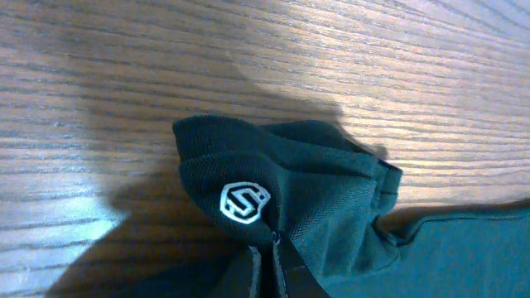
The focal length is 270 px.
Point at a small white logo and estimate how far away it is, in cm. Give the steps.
Pixel: (245, 197)
Endpoints: (222, 190), (260, 209)
Size in pixels = √((260 - 222)² + (209 - 190)²) = 42 px
Real size ≈ 1.5 cm
Distance = focal length × real size / size in pixels = 270 × 1.5 / 42 = 9.6 cm
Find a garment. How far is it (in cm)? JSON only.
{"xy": [287, 185], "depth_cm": 12.4}
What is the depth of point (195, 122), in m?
0.10
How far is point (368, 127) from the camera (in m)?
0.17
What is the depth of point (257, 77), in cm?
13.9
